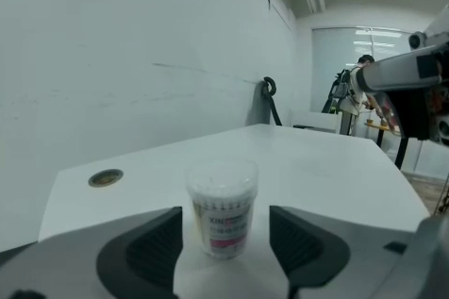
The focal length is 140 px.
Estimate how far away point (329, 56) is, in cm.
204.4
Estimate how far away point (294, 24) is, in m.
2.102
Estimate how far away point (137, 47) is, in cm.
46.6
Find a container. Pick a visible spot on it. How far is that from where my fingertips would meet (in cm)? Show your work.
Where the fingertips would meet: pixel (241, 204), depth ≈ 11.0 cm
Container: pixel (224, 209), depth ≈ 8.6 cm
Ahead = object depth - fingertip depth = 8.6 - 11.0 = -2.4 cm
Right of the fingertips ≈ -1.3 cm
Down from the fingertips ≈ -0.8 cm
Straight-line distance = √(ahead² + right² + down²) = √((-2.4)² + (-1.3)² + (-0.8)²) = 2.8 cm
